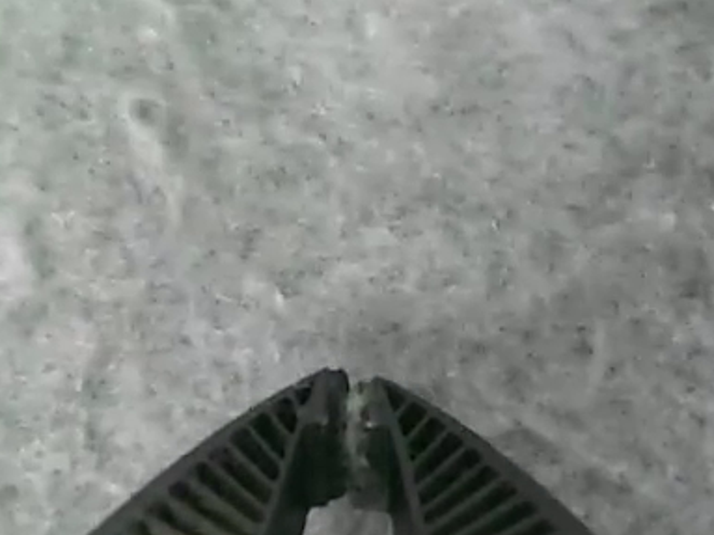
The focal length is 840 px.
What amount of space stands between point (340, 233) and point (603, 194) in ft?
0.152

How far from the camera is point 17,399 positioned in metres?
0.145

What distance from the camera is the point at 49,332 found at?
146 mm

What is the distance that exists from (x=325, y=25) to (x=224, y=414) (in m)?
0.071

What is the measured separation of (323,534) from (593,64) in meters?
0.093

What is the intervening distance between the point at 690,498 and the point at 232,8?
11.6cm

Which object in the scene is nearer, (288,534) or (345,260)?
(288,534)

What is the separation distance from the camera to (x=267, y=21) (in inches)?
5.99

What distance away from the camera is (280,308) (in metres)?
0.144

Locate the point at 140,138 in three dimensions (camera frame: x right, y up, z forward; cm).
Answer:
(-3.8, 2.3, 15.0)

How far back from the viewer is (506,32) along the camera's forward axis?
14.9cm

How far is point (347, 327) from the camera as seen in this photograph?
14.3 cm

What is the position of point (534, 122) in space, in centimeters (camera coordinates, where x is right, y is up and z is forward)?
(3.1, 2.6, 14.6)

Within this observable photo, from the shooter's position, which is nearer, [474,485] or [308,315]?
[474,485]

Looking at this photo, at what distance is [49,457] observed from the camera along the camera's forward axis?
0.143 metres

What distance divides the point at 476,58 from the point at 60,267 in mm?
81

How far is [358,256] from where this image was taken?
0.475 feet

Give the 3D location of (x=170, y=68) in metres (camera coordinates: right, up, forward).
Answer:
(-0.033, 0.035, 0.152)

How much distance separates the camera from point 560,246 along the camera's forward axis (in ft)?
0.467

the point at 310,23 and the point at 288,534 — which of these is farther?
the point at 310,23

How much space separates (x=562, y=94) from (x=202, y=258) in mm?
69
